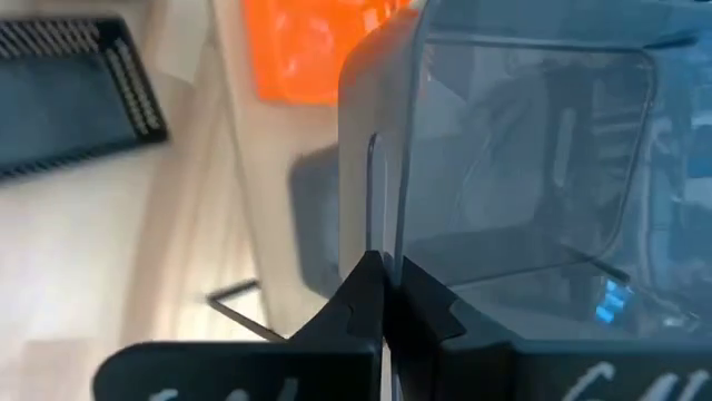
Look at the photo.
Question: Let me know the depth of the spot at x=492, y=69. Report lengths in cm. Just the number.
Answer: 16.0

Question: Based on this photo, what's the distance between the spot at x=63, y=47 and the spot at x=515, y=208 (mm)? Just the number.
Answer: 391

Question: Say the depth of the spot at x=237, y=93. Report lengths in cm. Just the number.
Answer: 27.7

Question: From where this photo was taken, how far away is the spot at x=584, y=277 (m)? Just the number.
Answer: 0.212

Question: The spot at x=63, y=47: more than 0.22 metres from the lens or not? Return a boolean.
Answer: true

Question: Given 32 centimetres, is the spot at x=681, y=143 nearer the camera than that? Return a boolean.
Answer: true

